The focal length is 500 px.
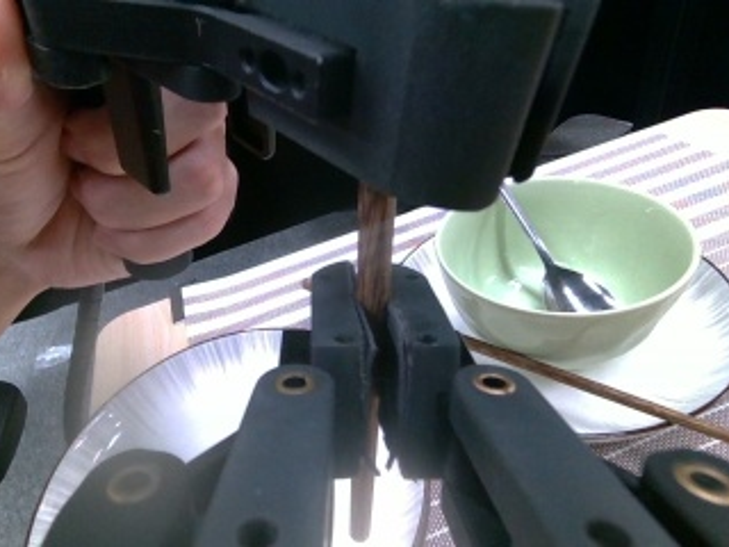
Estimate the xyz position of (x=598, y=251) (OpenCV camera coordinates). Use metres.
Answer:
(0.134, -0.013, 0.297)

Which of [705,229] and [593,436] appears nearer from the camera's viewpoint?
[593,436]

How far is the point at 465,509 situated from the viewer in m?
0.07

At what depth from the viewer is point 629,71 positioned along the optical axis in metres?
1.48

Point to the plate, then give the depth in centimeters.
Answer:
(721, 343), 25.8 centimeters

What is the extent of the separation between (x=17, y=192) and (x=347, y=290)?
10.9 cm

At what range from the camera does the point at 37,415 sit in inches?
46.99

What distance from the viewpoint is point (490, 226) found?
315 millimetres

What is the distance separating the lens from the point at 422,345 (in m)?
0.08

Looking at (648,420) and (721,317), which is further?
(721,317)

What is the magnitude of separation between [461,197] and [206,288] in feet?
1.19

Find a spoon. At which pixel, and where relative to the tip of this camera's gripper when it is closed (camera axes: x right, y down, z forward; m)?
(572, 290), offset (0.114, 0.003, 0.167)

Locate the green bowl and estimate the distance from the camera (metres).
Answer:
(579, 245), 0.303 metres

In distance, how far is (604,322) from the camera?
218 mm

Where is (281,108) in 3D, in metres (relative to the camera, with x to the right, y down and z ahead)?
(-0.013, -0.026, 0.077)

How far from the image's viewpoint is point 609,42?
1.50 m

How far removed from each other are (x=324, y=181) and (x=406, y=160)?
135.3 centimetres

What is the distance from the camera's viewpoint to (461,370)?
0.08 m

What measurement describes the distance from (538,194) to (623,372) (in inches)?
4.34

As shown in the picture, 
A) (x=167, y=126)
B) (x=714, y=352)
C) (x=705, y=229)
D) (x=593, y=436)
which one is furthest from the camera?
(x=705, y=229)
